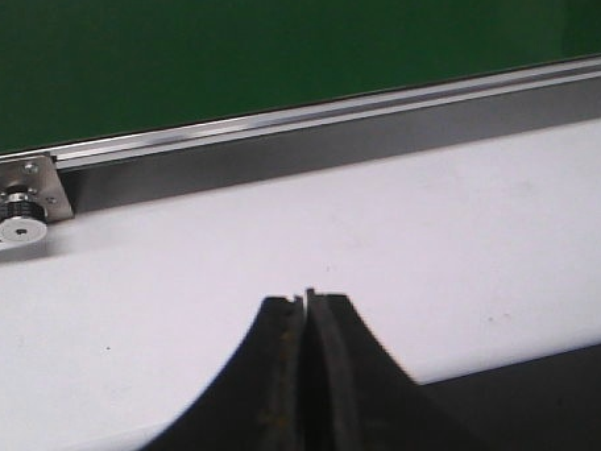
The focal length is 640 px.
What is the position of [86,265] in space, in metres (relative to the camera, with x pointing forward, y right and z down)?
(0.400, -0.131, 0.024)

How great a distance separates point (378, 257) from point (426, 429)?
13.38 inches

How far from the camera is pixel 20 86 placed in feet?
1.252

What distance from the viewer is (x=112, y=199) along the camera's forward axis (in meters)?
0.425

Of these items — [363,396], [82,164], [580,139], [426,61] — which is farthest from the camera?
[580,139]

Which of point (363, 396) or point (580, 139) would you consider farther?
point (580, 139)

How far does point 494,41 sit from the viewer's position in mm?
417

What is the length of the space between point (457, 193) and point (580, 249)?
85 millimetres

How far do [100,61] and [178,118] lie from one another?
67mm

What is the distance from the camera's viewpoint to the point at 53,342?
375 mm

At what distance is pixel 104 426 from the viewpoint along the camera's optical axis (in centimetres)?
35.3

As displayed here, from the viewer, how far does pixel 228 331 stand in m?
0.383

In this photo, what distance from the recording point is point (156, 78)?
0.390m

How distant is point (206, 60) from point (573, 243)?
0.264 meters

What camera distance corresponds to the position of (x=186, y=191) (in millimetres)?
431

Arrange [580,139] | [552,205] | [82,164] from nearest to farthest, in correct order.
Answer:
[82,164]
[552,205]
[580,139]

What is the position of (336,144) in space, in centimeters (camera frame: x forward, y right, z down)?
(45.7, 2.6, -5.8)

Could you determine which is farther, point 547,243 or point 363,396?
point 547,243

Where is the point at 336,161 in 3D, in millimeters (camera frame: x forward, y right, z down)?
(449, 25, -45)

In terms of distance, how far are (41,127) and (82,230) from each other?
7.5cm

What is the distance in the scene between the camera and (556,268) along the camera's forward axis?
0.413 m

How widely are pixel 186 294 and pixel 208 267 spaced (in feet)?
0.073

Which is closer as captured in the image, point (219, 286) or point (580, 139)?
point (219, 286)
